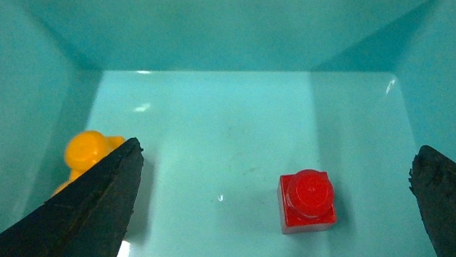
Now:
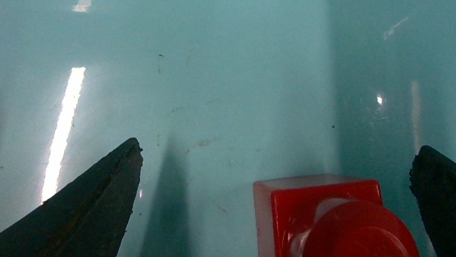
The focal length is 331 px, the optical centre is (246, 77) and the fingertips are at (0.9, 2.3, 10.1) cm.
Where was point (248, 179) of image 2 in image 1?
[275, 187]
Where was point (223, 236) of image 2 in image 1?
[262, 215]
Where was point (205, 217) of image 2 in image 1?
[253, 206]
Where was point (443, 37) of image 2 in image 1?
[379, 112]
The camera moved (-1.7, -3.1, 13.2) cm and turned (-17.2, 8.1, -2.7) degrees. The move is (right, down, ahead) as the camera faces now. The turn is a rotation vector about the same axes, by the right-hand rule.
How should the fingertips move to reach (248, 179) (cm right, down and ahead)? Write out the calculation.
Match in image 1: (275, 187)
Lens distortion: small
With the camera's turn undone = (275, 187) rotated by (17.2, -8.1, 2.7) degrees = (225, 84)
Shift in y = 84 - 179 = -95 px
Pixels from centre = 84 - 77 = 7 px
Depth = (focal length * move down - pixels from centre * move ahead) / shift = (331 * (-3.1) - 7 * 13.2) / (-95) = (-1026.1 - 92.4) / (-95) = -1118.5 / (-95) = 11.8 cm
Right of the camera = (x - centre x) * depth / focal length = (248 - 246) * 11.8 / 331 = 0.1 cm
Down from the camera = (y - centre y) * depth / focal length = (179 - 77) * 11.8 / 331 = 3.6 cm
From the fingertips = (right, down, depth) - fingertips = (0.1, 3.6, 11.8) - (0.9, 2.3, 10.1) = (-0.8, 1.3, 1.7) cm
Between the fingers? no
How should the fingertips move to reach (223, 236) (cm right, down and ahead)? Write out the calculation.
Match in image 1: (262, 215)
Lens distortion: small
With the camera's turn undone = (262, 215) rotated by (17.2, -8.1, 2.7) degrees = (211, 108)
Shift in y = 108 - 236 = -128 px
Pixels from centre = 108 - 77 = 31 px
Depth = (focal length * move down - pixels from centre * move ahead) / shift = (331 * (-3.1) - 31 * 13.2) / (-128) = (-1026.1 - 409.2) / (-128) = -1435.3 / (-128) = 11.2 cm
Right of the camera = (x - centre x) * depth / focal length = (223 - 246) * 11.2 / 331 = -0.8 cm
Down from the camera = (y - centre y) * depth / focal length = (236 - 77) * 11.2 / 331 = 5.4 cm
From the fingertips = (right, down, depth) - fingertips = (-0.8, 5.4, 11.2) - (0.9, 2.3, 10.1) = (-1.7, 3.1, 1.1) cm
Between the fingers? no
